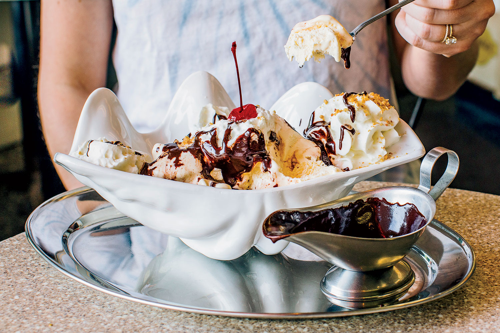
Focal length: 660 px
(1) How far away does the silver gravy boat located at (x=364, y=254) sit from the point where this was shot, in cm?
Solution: 44.8
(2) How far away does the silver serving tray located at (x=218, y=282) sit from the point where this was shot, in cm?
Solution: 48.8
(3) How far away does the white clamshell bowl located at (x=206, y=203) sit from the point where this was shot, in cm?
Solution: 46.4
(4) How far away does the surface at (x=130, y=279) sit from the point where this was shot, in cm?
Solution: 49.3
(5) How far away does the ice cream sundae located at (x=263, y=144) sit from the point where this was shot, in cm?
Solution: 51.6
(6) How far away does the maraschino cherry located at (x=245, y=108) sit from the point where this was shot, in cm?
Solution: 54.5
